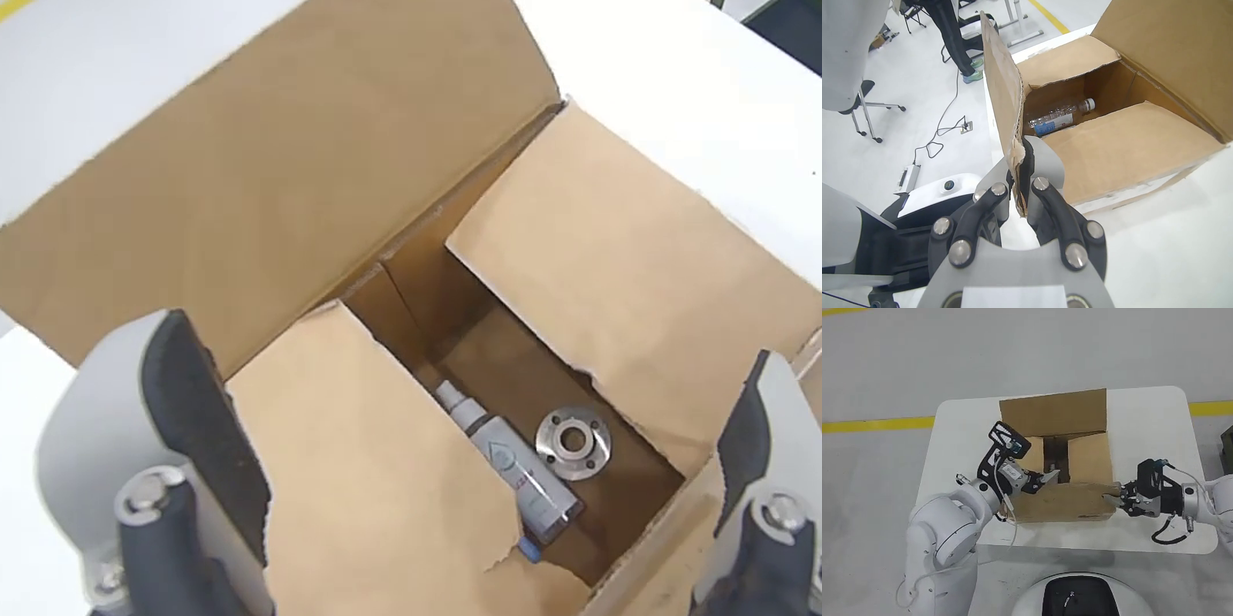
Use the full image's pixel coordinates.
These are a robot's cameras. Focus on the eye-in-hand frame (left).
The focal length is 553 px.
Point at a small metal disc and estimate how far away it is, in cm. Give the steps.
Position in the image: (575, 441)
Endpoints: (549, 414), (599, 471)
Size in the image = sqrt((599 - 549)**2 + (471 - 414)**2) = 76 px
Physical size ~ 5.4 cm
Distance = focal length * physical size / size in the image = 553 * 5.4 / 76 = 39.3 cm
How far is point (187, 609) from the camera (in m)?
0.068
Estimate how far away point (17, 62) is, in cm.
154.6
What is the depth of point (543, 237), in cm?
33.0
